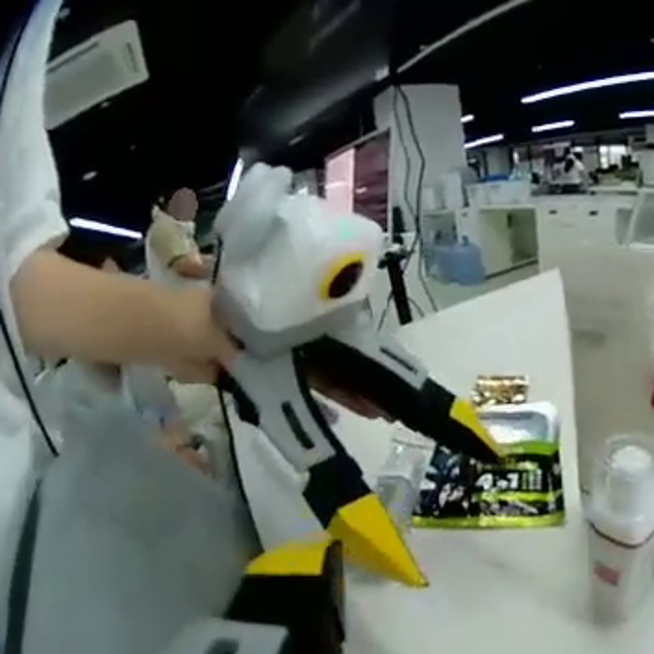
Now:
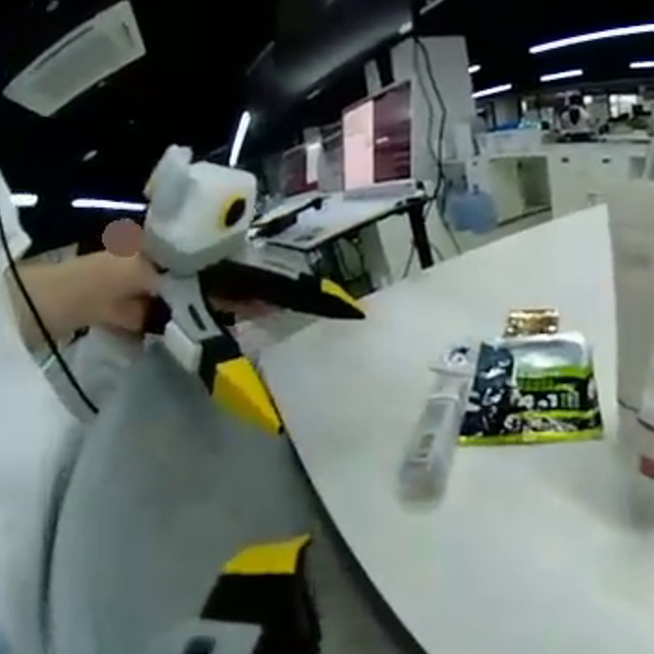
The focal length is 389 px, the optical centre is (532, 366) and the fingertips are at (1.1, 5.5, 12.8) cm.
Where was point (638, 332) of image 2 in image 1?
[596, 420]
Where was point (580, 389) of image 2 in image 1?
[544, 468]
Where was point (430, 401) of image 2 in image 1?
[381, 479]
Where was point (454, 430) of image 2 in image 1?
[406, 511]
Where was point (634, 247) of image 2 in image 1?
[591, 324]
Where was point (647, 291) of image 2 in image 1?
[604, 375]
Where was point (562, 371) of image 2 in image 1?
[526, 447]
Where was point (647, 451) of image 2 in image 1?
[601, 557]
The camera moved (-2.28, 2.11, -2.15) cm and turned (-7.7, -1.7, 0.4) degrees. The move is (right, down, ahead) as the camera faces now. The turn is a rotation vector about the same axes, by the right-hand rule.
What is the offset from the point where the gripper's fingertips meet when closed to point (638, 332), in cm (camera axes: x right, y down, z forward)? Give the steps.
Same point in image 1: (596, 420)
Lens distortion: small
With the camera's turn undone = (596, 420) rotated by (7.7, 1.7, -0.4) degrees = (607, 367)
Disparity in y = 367 - 332 = 35 px
Pixels from centre = 367 - 366 = 1 px
Depth = (focal length × move down - pixels from centre × move ahead) / disparity = (389 × 2.11 - 1 × (-2.15)) / 35 = (820.79 - (-2.15)) / 35 = 822.94 / 35 = 23.5 cm
Right of the camera ≈ 6.6 cm
Down from the camera ≈ -2.1 cm
Offset = (right, down, depth) - fingertips = (6.6, -2.1, 23.5) - (1.1, 5.5, 12.8) = (5.5, -7.6, 10.7) cm
Between the fingers? no
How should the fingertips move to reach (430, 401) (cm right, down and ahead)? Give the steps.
Same point in image 1: (381, 479)
Lens distortion: too large to triangulate
Depth ≈ 31.4 cm
Right of the camera ≈ -8.4 cm
Down from the camera ≈ 2.9 cm
Offset = (right, down, depth) - fingertips = (-8.4, 2.9, 31.4) - (1.1, 5.5, 12.8) = (-9.5, -2.6, 18.6) cm
Between the fingers? no
